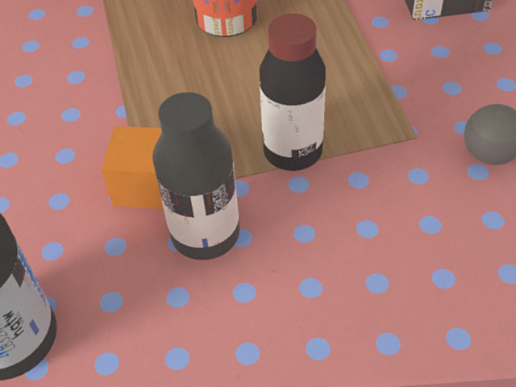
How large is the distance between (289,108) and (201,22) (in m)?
0.174

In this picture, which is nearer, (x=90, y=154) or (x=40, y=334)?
(x=40, y=334)

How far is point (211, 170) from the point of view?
42.9 centimetres

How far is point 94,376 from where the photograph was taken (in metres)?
0.444

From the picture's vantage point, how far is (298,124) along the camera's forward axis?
496 millimetres

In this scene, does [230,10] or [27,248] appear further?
[230,10]

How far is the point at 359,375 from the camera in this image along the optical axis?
438 mm

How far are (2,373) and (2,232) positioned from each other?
0.102 metres

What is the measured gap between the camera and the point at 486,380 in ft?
1.427

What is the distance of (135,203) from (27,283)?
0.120 meters

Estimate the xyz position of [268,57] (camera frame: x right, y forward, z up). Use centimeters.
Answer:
(0.6, 47.3, 8.6)

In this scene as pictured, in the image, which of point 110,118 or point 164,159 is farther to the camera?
point 110,118

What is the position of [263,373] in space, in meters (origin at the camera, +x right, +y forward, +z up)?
(0.003, 0.441, -0.107)

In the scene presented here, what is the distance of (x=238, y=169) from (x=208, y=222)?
0.280ft

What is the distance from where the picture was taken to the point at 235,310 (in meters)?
0.468

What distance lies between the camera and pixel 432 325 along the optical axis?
1.496 feet

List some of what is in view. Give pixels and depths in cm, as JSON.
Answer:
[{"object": "bottle", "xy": [293, 93], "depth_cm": 47.3}]

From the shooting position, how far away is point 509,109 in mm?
508
